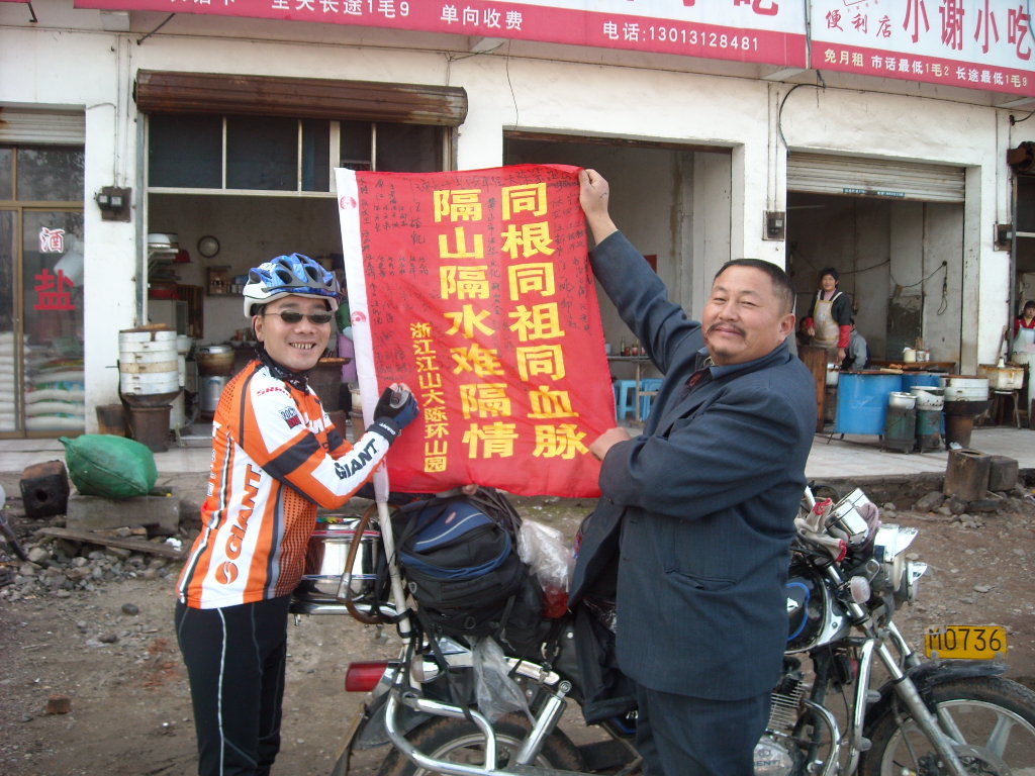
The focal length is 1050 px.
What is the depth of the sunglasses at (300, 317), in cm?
254.9
